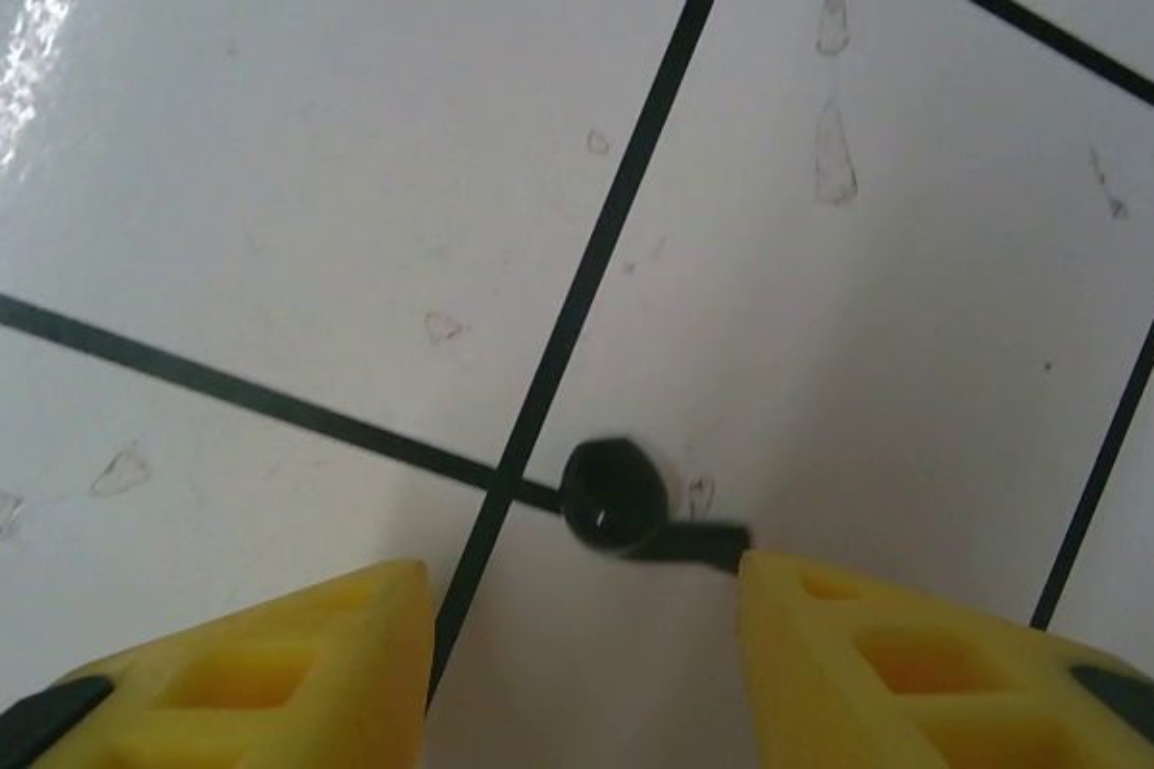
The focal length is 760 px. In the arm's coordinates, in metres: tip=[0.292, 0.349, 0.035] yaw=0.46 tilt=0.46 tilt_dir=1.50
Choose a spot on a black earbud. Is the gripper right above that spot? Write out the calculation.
Black earbud: pixel (618, 504)
Where the gripper would land: (544, 534)
Error right in the image: about 0.010 m
Error up in the image: about 0.004 m
Image right, in the arm's axes = (cos(yaw), sin(yaw)) = (cos(0.46), sin(0.46)) = (0.896, 0.444)
Image up, in the arm's axes = (-sin(yaw), cos(yaw)) = (-0.444, 0.896)
Move = error right * image right + error up * image up = 0.010 * (0.896, 0.444) + 0.004 * (-0.444, 0.896) = (0.007, 0.008) m
Target = tip + move = (0.292, 0.349) + (0.007, 0.008) = (0.299, 0.357) m
Length of the move = sqrt(0.007^2 + 0.008^2) = 0.011 m
Lined up (within 0.02 m)? 0.011 < 0.02, so yes
